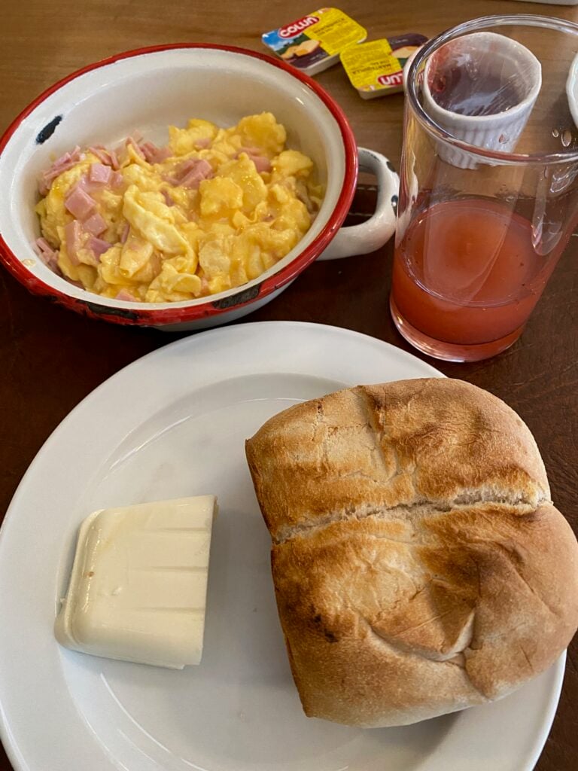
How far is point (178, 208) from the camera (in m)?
0.322
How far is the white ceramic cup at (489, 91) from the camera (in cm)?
29.0
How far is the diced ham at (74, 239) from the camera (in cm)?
31.6
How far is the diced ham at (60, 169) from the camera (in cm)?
33.4
